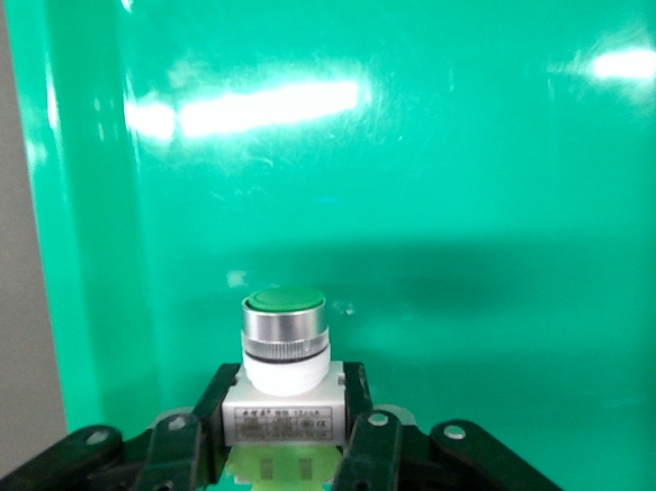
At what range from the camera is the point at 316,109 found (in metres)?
0.174

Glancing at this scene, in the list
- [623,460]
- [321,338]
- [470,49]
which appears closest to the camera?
[321,338]

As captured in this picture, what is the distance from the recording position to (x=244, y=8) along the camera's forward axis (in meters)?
0.170

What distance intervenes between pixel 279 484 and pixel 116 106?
0.503ft

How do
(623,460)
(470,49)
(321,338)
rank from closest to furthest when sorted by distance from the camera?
(321,338) → (470,49) → (623,460)

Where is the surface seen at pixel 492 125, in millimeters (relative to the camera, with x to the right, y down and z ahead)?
(65, -48, 173)

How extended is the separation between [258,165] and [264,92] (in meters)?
0.029

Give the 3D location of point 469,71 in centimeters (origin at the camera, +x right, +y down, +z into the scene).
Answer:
(5.5, -6.8, 17.0)

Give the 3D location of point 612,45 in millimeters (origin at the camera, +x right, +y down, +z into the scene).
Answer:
(109, -77, 167)

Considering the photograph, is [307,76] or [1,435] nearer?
[307,76]

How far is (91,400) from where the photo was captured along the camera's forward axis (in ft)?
0.535

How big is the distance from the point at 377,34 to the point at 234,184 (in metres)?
0.082

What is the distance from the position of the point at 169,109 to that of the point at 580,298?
186 mm

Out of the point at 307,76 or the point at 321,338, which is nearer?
the point at 321,338

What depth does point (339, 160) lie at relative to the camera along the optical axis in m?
0.177

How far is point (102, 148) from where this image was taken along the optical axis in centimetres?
16.9

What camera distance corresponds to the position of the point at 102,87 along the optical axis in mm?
168

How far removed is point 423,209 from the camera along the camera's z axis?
17.9 centimetres

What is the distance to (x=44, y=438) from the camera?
0.200 m

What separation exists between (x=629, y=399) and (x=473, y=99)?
0.142m

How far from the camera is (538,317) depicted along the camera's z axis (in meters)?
0.183

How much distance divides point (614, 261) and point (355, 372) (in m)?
0.118

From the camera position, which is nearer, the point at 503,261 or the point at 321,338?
the point at 321,338
